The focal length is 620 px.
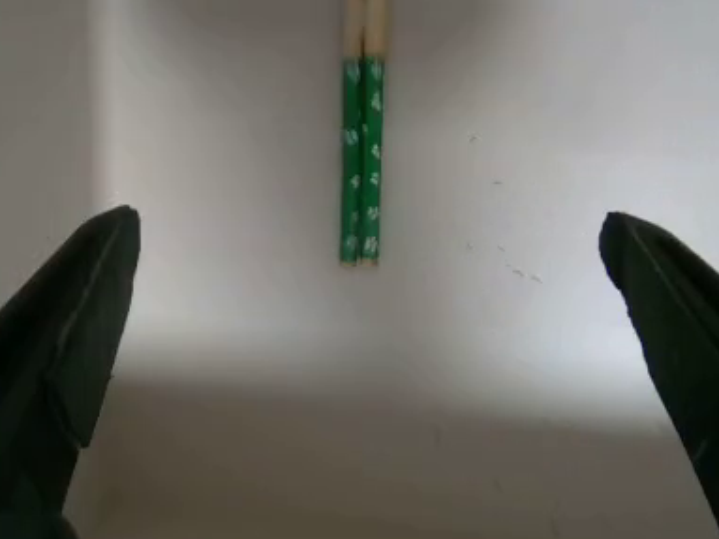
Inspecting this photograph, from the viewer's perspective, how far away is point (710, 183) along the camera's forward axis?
0.23 m

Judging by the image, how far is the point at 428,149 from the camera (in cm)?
22.6

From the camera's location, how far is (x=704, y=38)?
0.697ft

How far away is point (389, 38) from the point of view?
0.21m

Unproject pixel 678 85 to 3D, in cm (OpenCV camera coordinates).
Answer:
(11.2, -6.5, 21.7)

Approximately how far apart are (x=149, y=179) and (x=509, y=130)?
0.13 metres

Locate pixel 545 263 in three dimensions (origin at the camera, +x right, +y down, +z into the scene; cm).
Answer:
(7.0, -0.2, 23.6)

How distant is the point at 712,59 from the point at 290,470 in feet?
0.71

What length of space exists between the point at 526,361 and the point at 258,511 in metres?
0.12

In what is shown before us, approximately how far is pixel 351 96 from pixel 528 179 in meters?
0.07

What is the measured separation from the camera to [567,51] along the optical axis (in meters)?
0.22

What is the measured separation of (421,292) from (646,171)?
0.304 feet

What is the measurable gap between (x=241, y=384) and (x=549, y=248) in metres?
0.13

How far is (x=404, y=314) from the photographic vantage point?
0.792 ft

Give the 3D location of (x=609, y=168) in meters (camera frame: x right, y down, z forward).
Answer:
(0.091, -0.037, 0.226)

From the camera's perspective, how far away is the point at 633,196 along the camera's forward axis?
0.23 meters

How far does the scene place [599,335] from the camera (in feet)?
0.79

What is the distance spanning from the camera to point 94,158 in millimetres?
213
